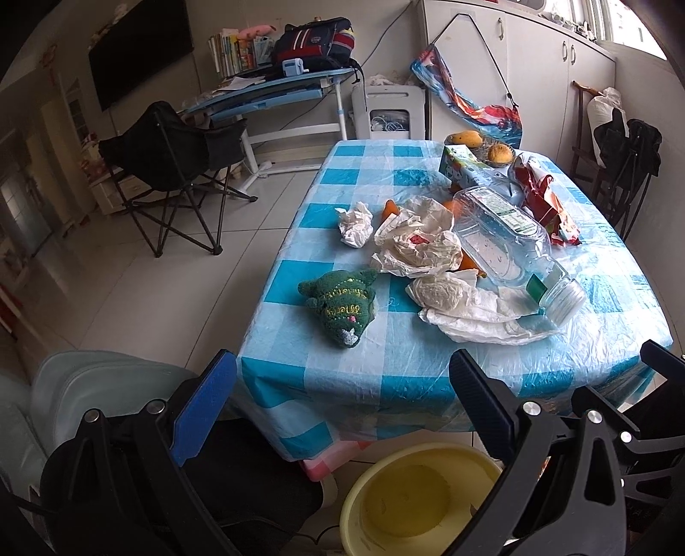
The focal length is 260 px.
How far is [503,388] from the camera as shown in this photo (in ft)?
0.239

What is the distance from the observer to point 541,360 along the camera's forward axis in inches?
6.07

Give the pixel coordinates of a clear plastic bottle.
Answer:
[505, 239]

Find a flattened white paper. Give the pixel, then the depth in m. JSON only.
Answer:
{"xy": [480, 317], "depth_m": 0.182}

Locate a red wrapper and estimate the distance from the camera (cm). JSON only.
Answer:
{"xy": [544, 201], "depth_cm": 21.4}

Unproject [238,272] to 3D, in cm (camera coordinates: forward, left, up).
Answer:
(92.0, 37.5, 1.9)

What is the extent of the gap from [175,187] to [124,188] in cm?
123.1

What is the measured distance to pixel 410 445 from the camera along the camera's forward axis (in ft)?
1.534

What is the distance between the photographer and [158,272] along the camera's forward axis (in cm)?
99.7

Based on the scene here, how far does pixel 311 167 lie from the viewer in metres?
1.439

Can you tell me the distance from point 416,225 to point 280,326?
0.149 m

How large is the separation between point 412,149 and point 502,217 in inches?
12.59

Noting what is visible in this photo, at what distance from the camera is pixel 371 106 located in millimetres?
1080

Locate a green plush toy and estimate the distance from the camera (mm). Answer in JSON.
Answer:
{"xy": [343, 299], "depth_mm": 193}

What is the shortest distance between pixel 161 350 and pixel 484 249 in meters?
0.929

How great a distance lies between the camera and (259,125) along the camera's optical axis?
1.388 metres

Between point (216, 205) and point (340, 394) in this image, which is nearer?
point (340, 394)

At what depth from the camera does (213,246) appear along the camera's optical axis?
0.994 m

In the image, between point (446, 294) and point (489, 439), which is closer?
point (489, 439)

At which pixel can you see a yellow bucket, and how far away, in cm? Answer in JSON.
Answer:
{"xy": [364, 492], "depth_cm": 25.1}

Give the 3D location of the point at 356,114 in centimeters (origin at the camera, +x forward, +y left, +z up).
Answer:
(112.4, -7.9, 80.6)

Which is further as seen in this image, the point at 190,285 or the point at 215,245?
the point at 215,245
